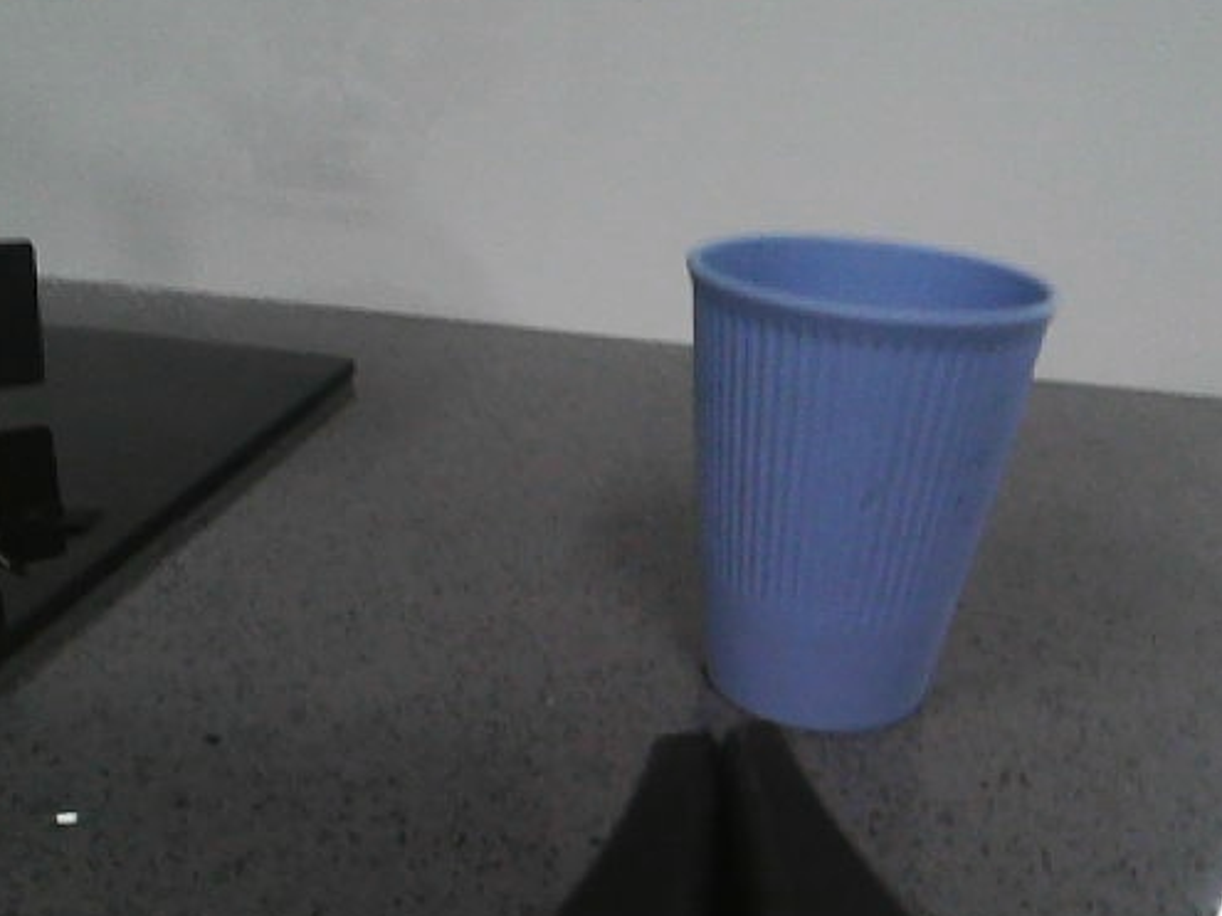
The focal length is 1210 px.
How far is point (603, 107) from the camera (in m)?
0.552
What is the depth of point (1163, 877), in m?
0.249
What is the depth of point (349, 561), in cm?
34.7
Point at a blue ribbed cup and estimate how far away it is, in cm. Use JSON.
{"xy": [867, 480], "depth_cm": 24.3}
